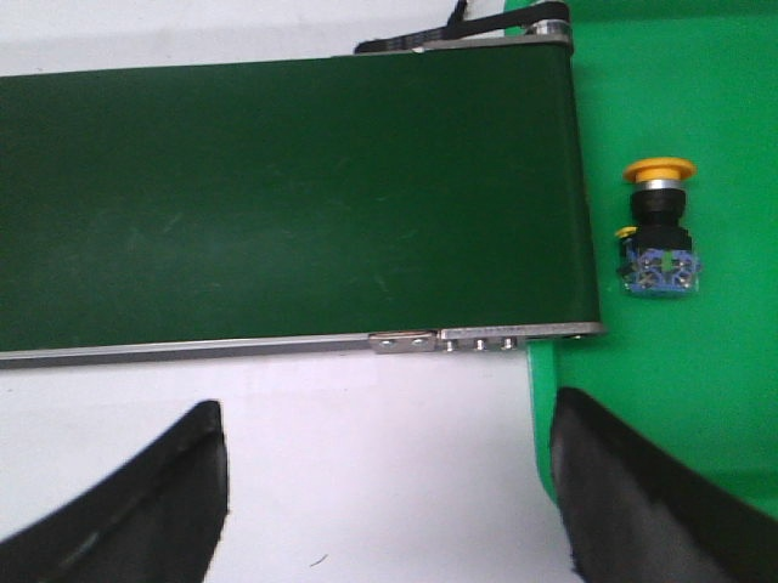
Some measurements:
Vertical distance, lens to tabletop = 36 cm
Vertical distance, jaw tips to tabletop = 24 cm
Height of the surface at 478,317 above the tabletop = 7 cm
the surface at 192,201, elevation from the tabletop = 7 cm
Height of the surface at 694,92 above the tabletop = 0 cm
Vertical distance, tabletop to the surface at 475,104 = 7 cm
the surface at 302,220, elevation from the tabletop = 7 cm
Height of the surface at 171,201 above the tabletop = 7 cm
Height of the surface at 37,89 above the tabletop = 7 cm
